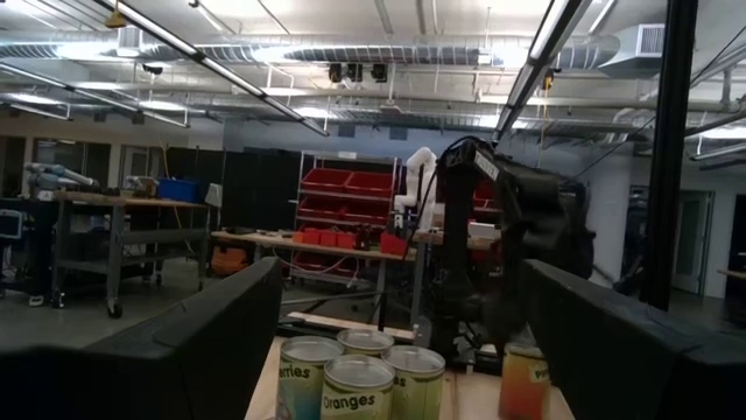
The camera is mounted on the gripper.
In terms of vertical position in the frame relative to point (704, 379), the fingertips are further up.
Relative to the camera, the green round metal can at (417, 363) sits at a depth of 15.1 inches.
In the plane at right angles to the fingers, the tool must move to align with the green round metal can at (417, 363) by 1.3 inches to the right and 8.6 inches down.
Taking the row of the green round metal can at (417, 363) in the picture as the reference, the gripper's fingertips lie above it.
